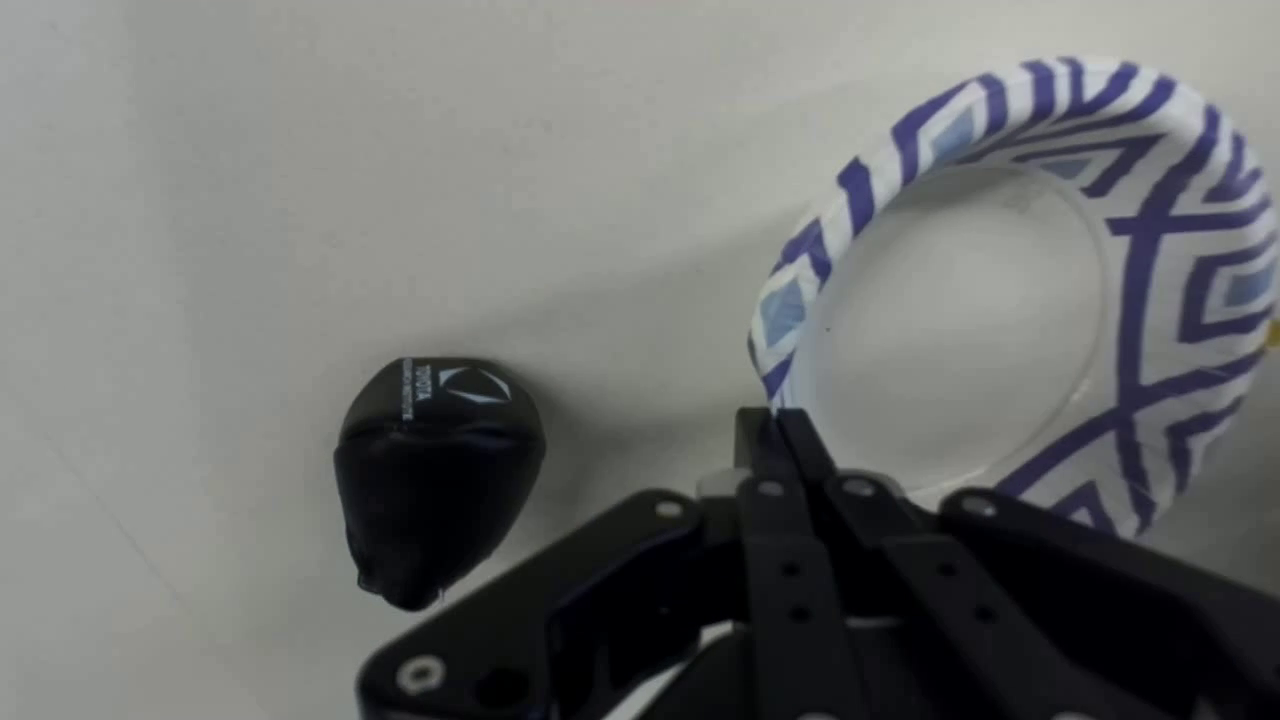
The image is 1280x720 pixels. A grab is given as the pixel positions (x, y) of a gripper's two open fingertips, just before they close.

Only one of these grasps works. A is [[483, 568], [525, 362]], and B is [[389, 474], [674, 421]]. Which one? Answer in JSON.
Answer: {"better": "A", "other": "finger_hits_object"}

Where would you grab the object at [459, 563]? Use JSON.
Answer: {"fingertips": [[306, 414], [565, 502]]}

